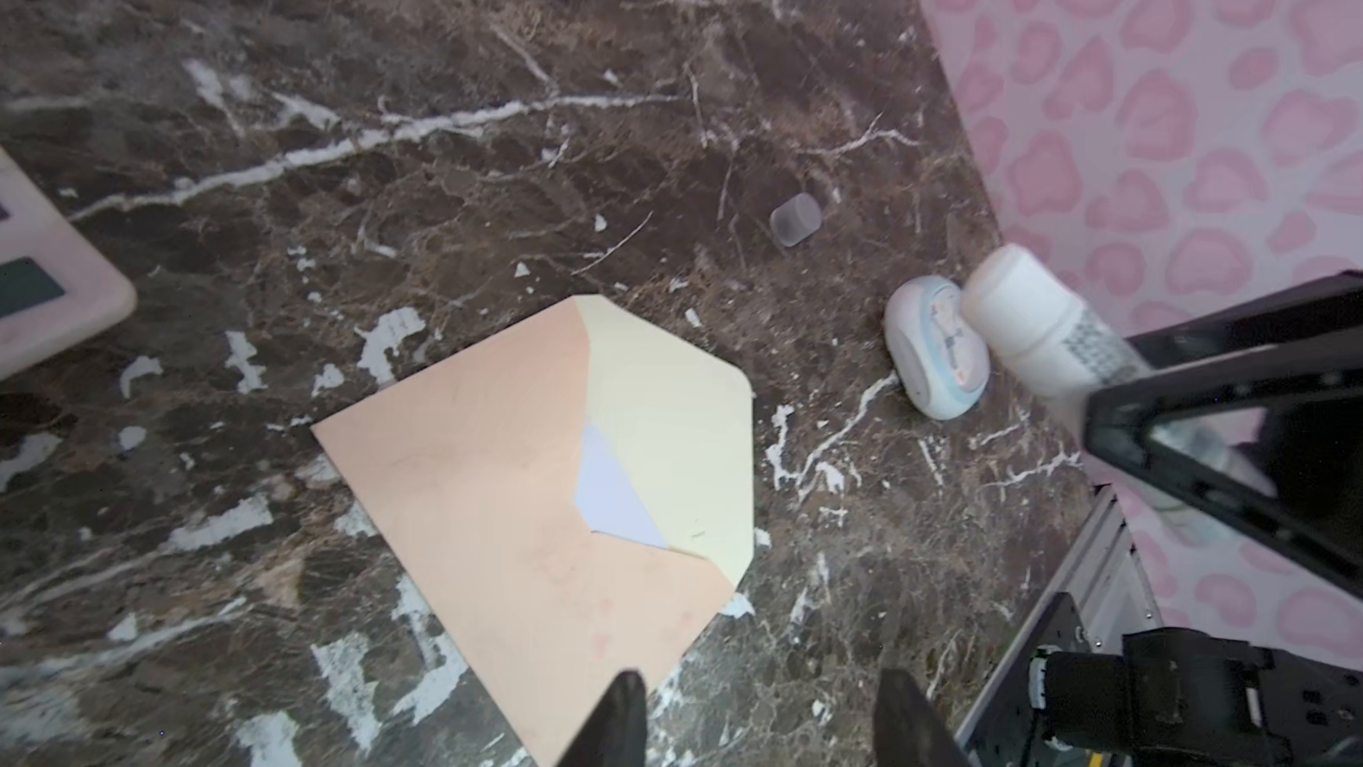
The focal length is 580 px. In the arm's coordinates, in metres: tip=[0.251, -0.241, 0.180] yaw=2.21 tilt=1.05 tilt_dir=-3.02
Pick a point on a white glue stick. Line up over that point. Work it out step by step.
White glue stick: pixel (1032, 318)
Going straight down, the gripper lands at: (447, 659)
Gap right in the picture ≈ 0.071 m
Gap up in the picture ≈ 0.078 m
Picture right, in the arm's axes = (cos(yaw), sin(yaw)) = (cos(2.21), sin(2.21)) = (-0.597, 0.803)
Picture up, in the arm's axes = (-sin(yaw), cos(yaw)) = (-0.803, -0.597)
Move = gap right · picture right + gap up · picture up = 0.071 · (-0.597, 0.803) + 0.078 · (-0.803, -0.597) = (-0.105, 0.010) m
Goal = tip + move = (0.251, -0.241) + (-0.105, 0.010) = (0.146, -0.231) m
Distance to move = √((-0.105)² + 0.010²) = 0.105 m
Already lined up (within 0.02 m)? 0.105 ≥ 0.02, so no
